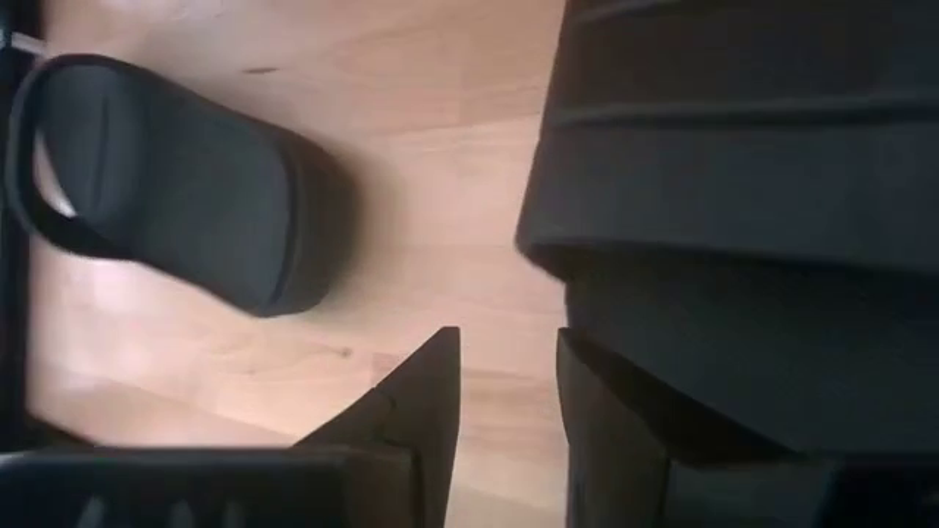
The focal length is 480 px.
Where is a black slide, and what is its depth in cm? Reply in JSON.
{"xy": [210, 197], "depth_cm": 21.6}
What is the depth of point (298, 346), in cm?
23.2
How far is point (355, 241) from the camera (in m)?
0.213
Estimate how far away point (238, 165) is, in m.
0.205
